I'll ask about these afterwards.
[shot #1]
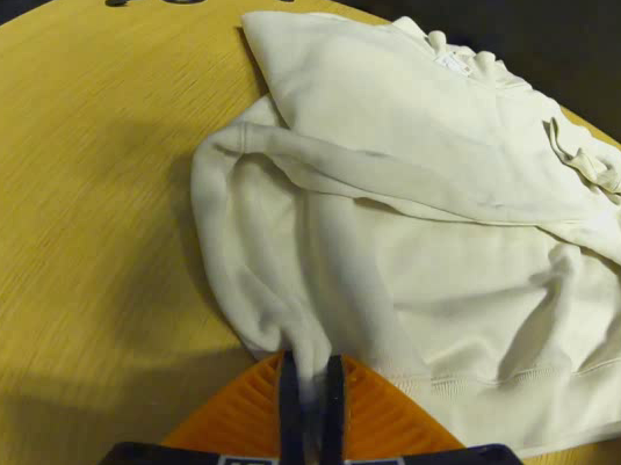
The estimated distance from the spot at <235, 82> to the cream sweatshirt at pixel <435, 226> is 0.19 metres.
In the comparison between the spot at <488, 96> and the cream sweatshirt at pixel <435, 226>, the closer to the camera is the cream sweatshirt at pixel <435, 226>.
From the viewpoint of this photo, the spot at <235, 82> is 0.25 metres away.
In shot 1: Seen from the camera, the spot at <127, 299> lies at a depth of 0.15 metres.
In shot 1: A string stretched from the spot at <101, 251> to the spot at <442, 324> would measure 0.17 metres.
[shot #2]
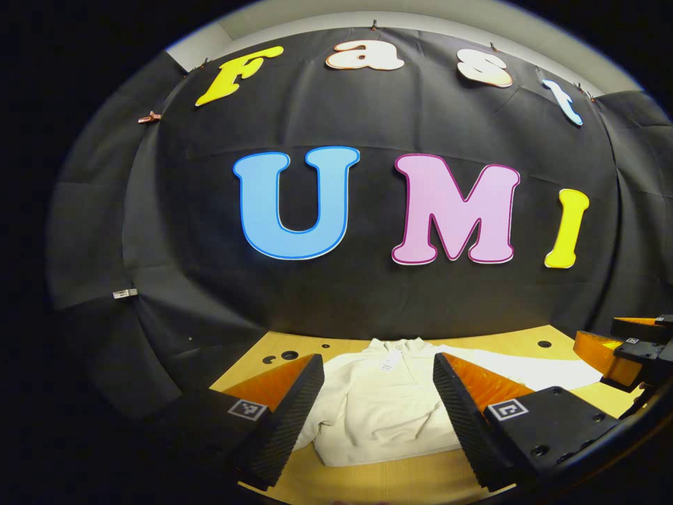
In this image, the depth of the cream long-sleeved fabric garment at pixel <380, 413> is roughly 0.35 metres.
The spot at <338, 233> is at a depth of 0.56 metres.
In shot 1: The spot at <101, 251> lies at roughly 0.16 metres from the camera.
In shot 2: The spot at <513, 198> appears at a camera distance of 0.48 metres.
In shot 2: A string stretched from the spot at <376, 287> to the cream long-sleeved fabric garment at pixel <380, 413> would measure 0.38 metres.
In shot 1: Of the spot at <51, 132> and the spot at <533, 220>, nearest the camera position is the spot at <51, 132>.
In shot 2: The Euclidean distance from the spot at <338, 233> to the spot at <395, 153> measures 0.28 metres.
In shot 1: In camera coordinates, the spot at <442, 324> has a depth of 0.17 metres.
